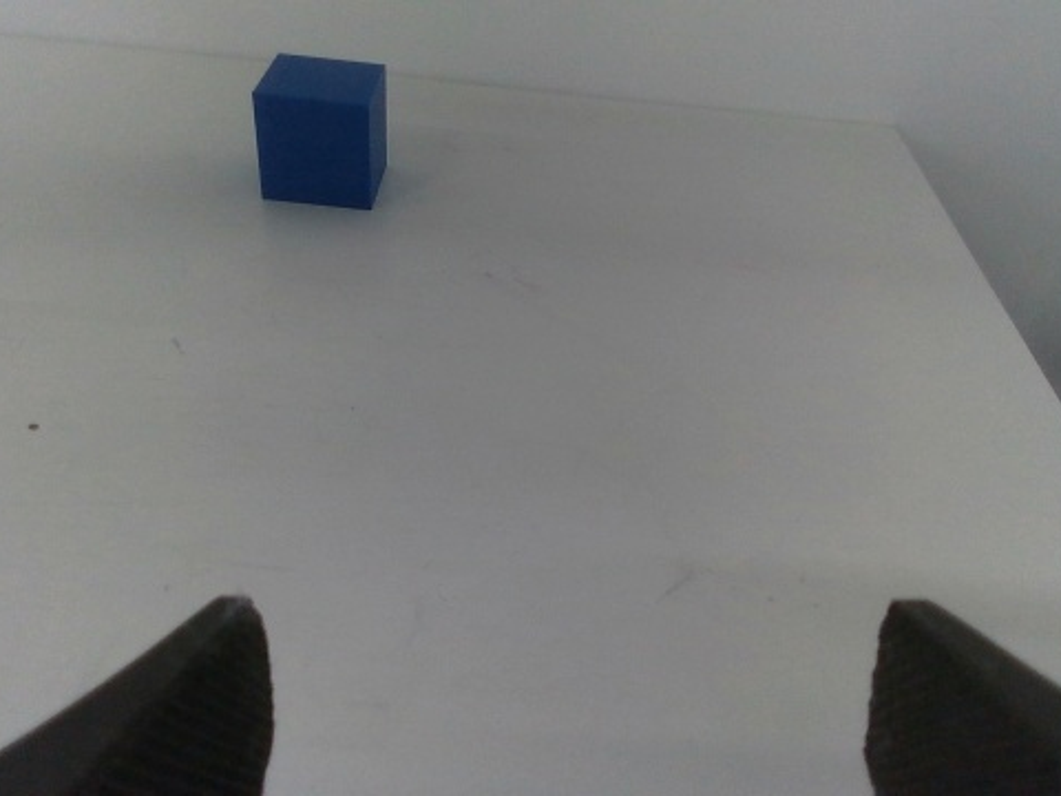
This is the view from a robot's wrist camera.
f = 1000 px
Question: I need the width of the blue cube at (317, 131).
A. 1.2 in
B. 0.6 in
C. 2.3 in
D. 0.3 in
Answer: C

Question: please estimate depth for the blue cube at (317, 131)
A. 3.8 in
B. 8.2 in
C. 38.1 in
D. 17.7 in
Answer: D

